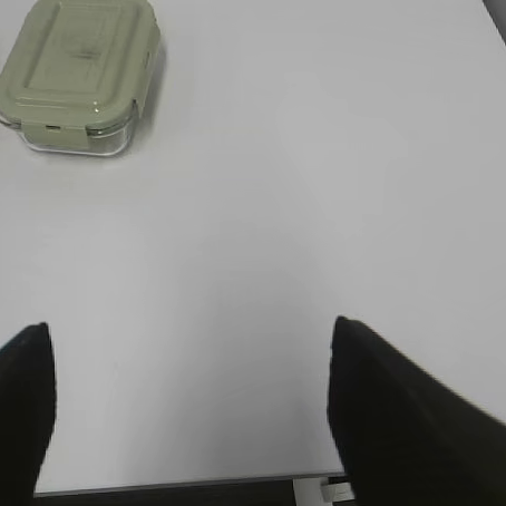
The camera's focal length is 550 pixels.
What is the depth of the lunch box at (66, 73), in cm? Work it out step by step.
Actual size: about 10.6 cm
Opposite edges: (3, 67), (150, 81)
Apparent size = sqrt((150 - 3)^2 + (81 - 67)^2) = 148 px
Depth = focal length * actual size / apparent size = 550 * 10.6 / 148 = 39.4 cm
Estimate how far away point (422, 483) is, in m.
0.08
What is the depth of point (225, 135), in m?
0.43
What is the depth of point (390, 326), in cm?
34.7
